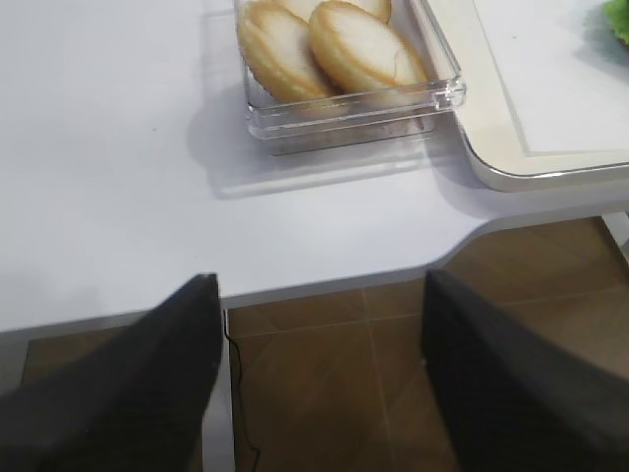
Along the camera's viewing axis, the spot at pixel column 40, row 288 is 290 mm out.
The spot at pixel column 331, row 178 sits 328 mm from the camera.
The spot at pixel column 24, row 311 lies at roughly 283 mm from the camera.
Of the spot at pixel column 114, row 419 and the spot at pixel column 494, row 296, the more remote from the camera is the spot at pixel column 494, row 296.
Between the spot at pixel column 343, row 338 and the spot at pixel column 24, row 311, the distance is 845 mm.
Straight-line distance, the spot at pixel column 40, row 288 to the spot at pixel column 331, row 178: 192 mm.
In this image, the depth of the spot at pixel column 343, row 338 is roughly 1066 mm.
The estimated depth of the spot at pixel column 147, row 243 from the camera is 303 mm.
